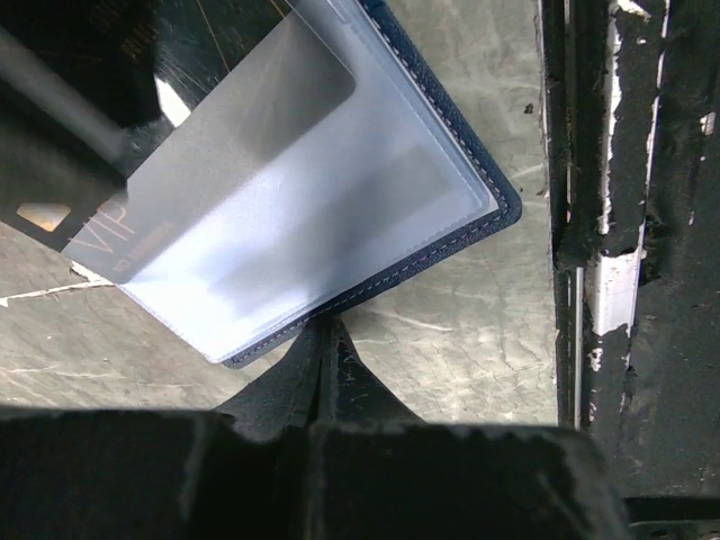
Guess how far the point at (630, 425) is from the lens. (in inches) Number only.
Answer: 6.6
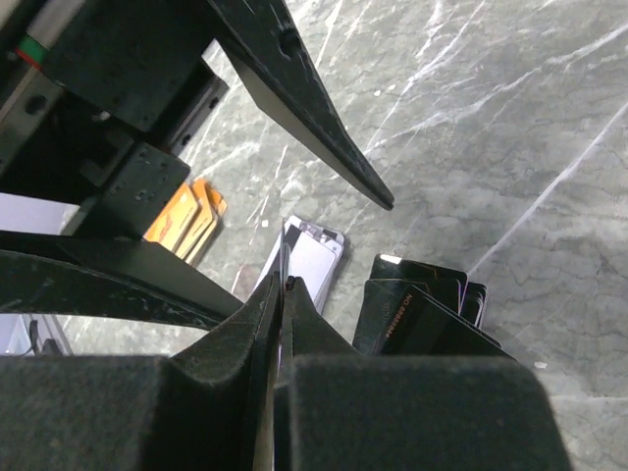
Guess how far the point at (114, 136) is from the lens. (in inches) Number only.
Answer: 5.7
